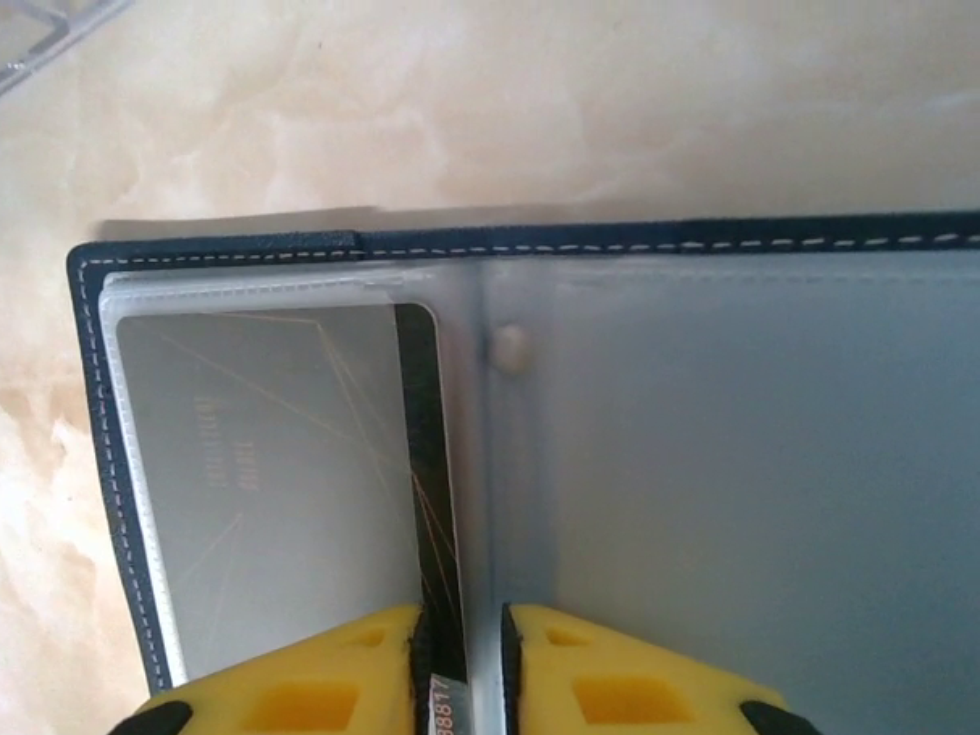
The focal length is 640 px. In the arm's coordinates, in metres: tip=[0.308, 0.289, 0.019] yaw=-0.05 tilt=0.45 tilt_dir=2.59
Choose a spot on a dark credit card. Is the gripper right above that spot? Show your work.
Dark credit card: at (270, 485)
Where the gripper would land: (474, 625)
Offset right in the image ≈ -0.033 m
Offset up in the image ≈ 0.018 m
Image right, in the arm's axes = (cos(yaw), sin(yaw)) = (cos(-0.05), sin(-0.05)) = (0.999, -0.050)
Image up, in the arm's axes = (-sin(yaw), cos(yaw)) = (0.050, 0.999)
Move = offset right · image right + offset up · image up = -0.033 · (0.999, -0.050) + 0.018 · (0.050, 0.999) = (-0.032, 0.020) m
Goal = tip + move = (0.308, 0.289) + (-0.032, 0.020) = (0.276, 0.309) m
Length of the move = √((-0.032)² + 0.020²) = 0.038 m
Lined up (within 0.02 m)? 0.038 ≥ 0.02, so no
